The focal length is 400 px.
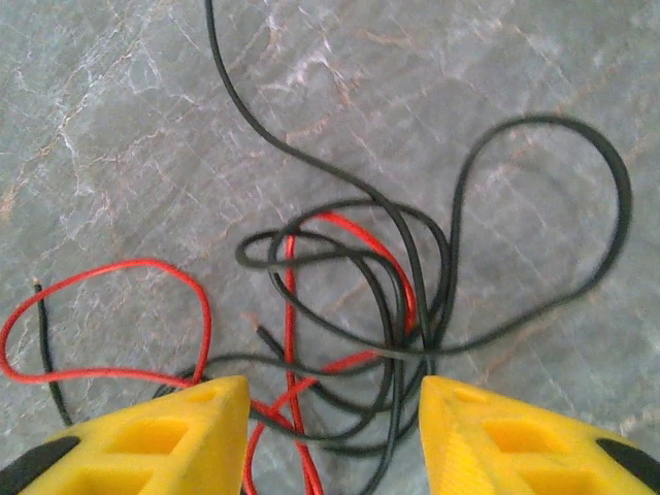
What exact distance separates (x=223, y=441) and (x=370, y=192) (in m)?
0.106

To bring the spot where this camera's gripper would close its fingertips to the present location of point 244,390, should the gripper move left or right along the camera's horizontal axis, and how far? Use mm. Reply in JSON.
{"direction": "left", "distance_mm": 19}

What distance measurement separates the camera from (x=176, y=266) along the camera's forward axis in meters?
0.191

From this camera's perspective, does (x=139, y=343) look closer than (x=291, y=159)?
No

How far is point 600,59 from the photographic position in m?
0.133

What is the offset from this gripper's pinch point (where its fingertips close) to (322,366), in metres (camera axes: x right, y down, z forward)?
(-0.005, 0.013, 0.067)

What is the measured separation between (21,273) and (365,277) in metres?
0.208

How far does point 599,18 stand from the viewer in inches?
5.28

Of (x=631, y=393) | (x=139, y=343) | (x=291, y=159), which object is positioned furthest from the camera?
(x=139, y=343)

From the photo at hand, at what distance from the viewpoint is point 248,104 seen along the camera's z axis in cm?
18.3

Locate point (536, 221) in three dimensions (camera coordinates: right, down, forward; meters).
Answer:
(0.069, -0.008, 0.136)

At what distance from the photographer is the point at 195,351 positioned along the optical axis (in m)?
0.183

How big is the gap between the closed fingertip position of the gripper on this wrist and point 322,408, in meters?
0.072

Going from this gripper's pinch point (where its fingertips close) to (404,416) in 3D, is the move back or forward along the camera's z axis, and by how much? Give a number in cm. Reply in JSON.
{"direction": "forward", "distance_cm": 5.4}

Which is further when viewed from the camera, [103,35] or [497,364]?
[103,35]

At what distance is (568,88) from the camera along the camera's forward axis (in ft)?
0.446

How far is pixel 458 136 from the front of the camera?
148 mm

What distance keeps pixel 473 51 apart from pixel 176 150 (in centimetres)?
14.0

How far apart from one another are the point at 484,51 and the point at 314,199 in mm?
85

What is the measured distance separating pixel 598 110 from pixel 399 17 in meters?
0.082

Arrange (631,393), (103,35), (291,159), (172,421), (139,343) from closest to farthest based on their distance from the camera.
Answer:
(172,421), (631,393), (291,159), (139,343), (103,35)

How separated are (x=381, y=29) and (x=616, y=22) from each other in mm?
81

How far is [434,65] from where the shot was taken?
153 millimetres

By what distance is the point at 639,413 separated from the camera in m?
0.122

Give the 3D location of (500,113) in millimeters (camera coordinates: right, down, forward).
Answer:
(59, -46, 143)

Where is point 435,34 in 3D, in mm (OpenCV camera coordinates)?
(39, -81, 154)
